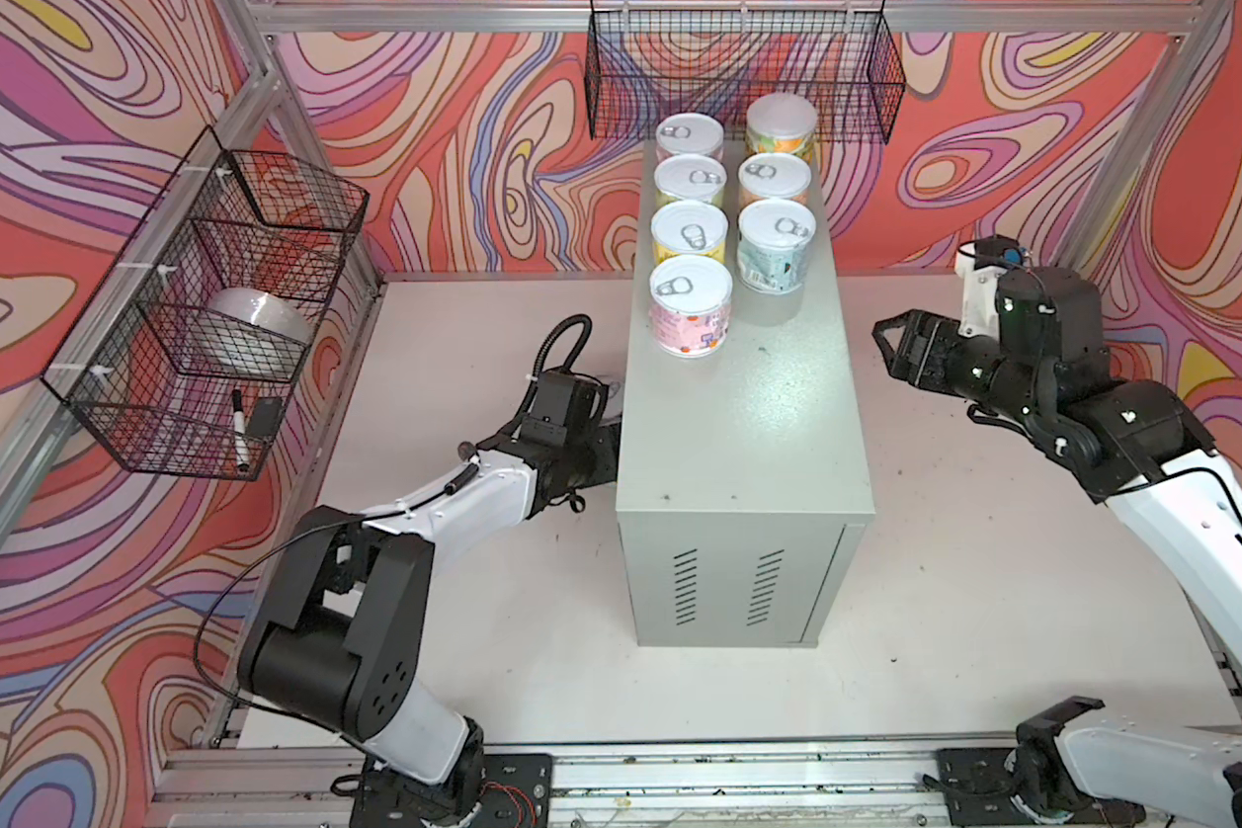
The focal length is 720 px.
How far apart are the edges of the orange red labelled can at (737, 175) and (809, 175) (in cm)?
7.6
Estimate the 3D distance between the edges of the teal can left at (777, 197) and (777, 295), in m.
0.10
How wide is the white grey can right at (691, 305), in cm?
7.3
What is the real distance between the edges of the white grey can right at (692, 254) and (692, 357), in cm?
9.6
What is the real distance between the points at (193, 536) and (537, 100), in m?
0.70
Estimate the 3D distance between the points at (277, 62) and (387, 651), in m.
0.83
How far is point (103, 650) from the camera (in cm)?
68.9
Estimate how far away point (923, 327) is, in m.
0.65
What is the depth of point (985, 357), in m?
0.61
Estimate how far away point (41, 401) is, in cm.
61.1
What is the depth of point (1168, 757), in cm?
54.3
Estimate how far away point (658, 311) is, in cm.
65.1
